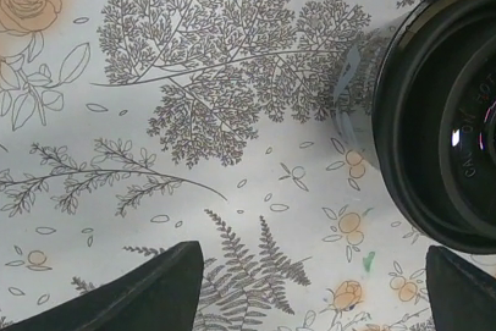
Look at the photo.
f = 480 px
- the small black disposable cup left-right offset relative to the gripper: 4.5 centimeters right
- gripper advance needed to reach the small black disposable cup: 3.0 centimeters
